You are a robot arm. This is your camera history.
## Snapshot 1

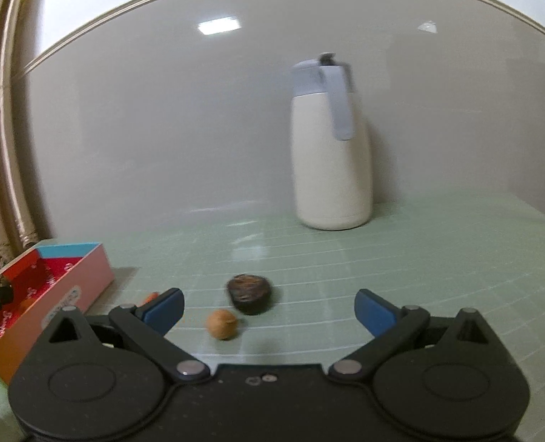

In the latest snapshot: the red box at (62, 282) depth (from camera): 0.222 m
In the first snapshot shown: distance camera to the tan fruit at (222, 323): 0.208 m
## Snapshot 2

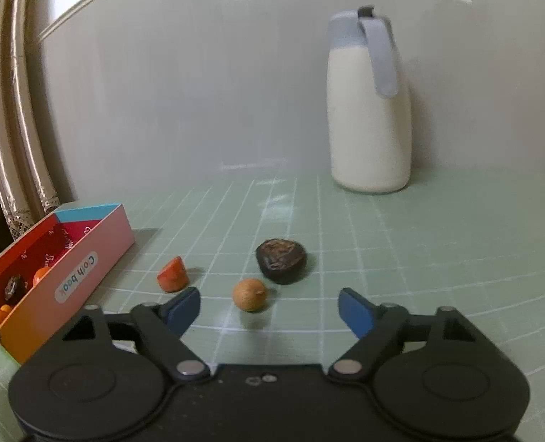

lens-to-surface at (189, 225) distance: 0.358 m
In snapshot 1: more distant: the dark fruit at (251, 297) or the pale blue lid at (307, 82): the pale blue lid
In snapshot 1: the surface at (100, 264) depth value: 0.304 m
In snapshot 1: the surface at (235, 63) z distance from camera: 0.454 m
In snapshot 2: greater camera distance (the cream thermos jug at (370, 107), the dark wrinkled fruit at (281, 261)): the cream thermos jug
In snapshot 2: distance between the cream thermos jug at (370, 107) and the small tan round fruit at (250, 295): 0.274 m
